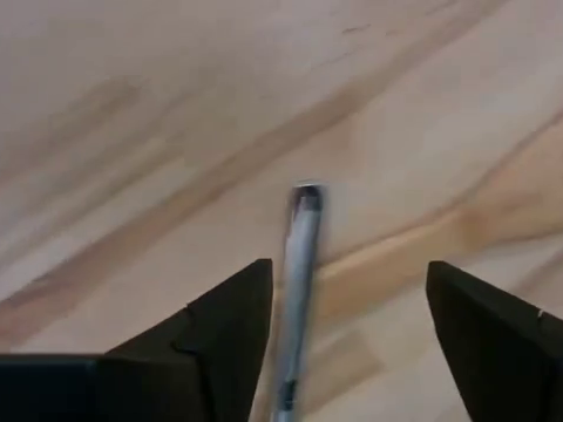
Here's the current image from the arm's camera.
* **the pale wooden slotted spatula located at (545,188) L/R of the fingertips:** Right
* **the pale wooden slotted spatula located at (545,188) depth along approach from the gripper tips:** 3.9 inches
